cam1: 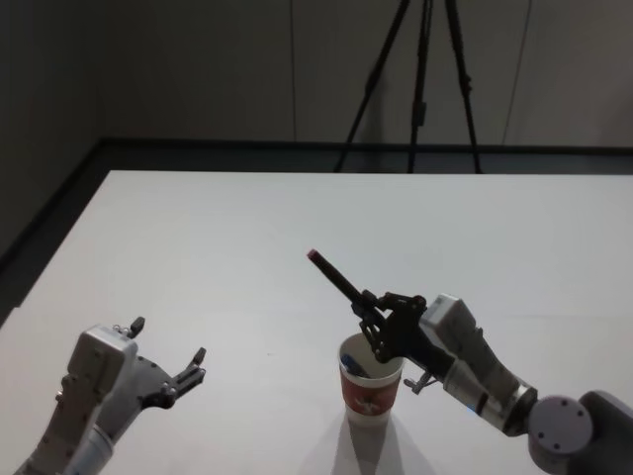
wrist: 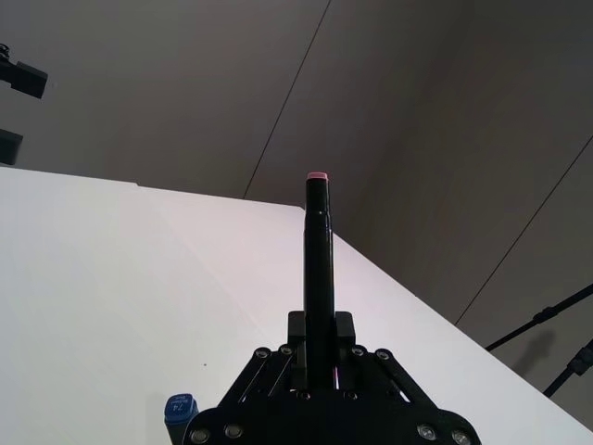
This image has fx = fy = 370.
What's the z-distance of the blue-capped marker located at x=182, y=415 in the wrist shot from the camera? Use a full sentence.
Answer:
Along the camera's viewing axis, the blue-capped marker located at x=182, y=415 in the wrist shot is 7.1 inches out.
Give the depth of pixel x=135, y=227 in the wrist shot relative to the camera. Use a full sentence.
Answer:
Measured from the camera, pixel x=135, y=227 in the wrist shot is 25.7 inches away.
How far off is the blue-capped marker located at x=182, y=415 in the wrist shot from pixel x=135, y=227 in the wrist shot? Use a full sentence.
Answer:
The real-world distance between pixel x=135, y=227 in the wrist shot and the blue-capped marker located at x=182, y=415 in the wrist shot is approximately 21.0 inches.
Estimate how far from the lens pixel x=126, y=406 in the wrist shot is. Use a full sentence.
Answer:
Pixel x=126, y=406 in the wrist shot lies at roughly 13.8 inches from the camera.
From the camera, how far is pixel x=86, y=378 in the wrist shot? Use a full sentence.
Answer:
Seen from the camera, pixel x=86, y=378 in the wrist shot lies at a depth of 14.0 inches.
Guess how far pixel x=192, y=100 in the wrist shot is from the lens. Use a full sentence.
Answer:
The estimated depth of pixel x=192, y=100 in the wrist shot from the camera is 56.6 inches.
